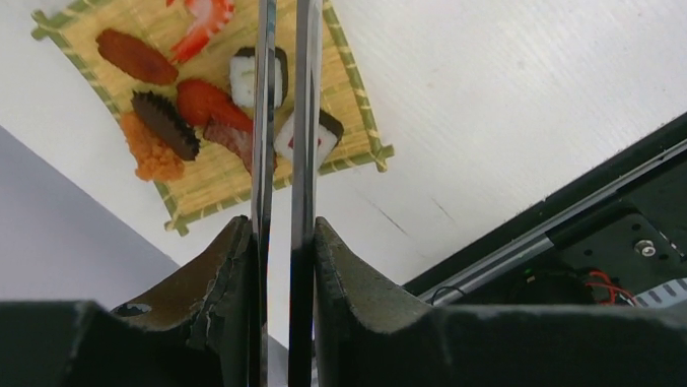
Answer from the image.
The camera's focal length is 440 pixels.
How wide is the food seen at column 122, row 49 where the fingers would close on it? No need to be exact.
about 0.03 metres
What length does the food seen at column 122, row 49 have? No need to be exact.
about 0.07 metres
